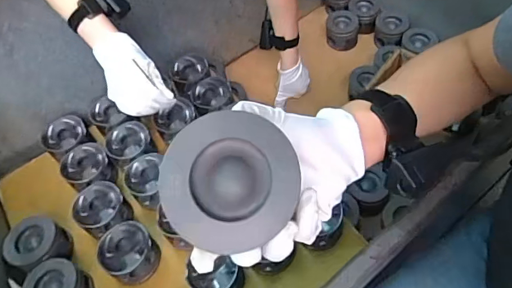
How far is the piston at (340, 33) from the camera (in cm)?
117.0
